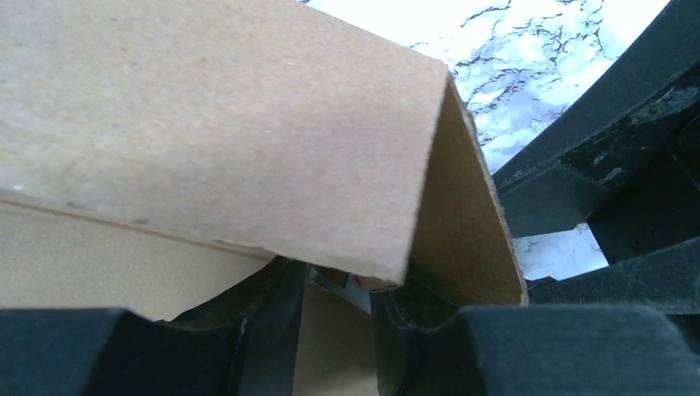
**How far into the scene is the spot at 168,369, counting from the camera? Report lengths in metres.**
0.044

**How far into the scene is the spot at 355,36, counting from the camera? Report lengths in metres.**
0.070

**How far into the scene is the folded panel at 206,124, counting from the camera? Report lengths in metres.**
0.059

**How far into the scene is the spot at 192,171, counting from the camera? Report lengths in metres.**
0.056

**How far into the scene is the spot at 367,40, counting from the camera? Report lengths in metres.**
0.070

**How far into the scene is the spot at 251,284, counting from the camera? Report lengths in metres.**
0.096

